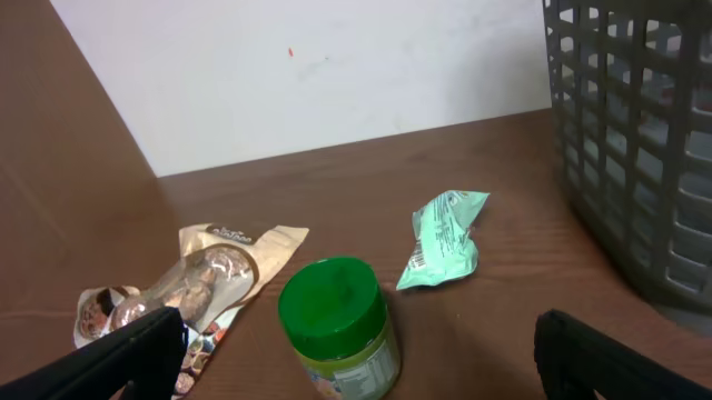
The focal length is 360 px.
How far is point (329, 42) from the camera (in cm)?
55.2
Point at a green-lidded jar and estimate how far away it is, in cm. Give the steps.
Pixel: (335, 318)
Endpoints: (296, 350), (388, 314)
Span in the image = sqrt((388 - 296)^2 + (350 - 314)^2) = 99 px
Physical span: about 6.1 cm
Depth = focal length * physical span / span in the image = 360 * 6.1 / 99 = 22.2 cm
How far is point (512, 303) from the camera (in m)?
0.285
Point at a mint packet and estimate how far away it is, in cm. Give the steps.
Pixel: (443, 259)
Endpoints: (415, 237), (475, 246)
Span in the image = sqrt((475 - 415)^2 + (246 - 237)^2) = 61 px
Physical span: about 4.9 cm
Depth = focal length * physical span / span in the image = 360 * 4.9 / 61 = 28.9 cm
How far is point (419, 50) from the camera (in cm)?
54.3
